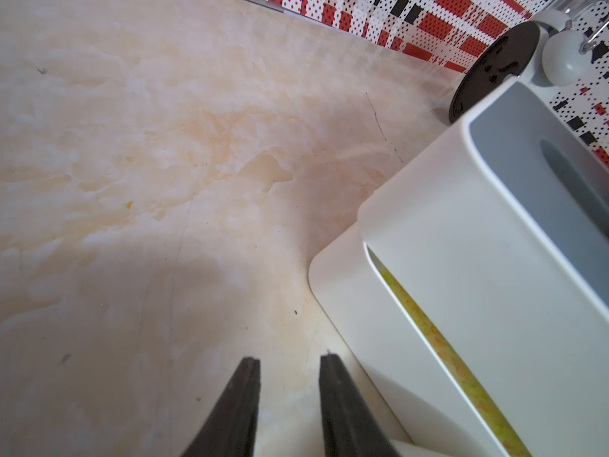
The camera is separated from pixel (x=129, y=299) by 120 mm.
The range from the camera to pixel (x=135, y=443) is 103 mm.
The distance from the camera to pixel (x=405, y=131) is 311 mm.
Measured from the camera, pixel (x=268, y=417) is 129 mm away.
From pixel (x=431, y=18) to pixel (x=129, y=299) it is 537 mm.
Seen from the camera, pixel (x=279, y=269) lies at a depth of 165 mm.
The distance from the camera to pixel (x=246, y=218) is 168 mm.
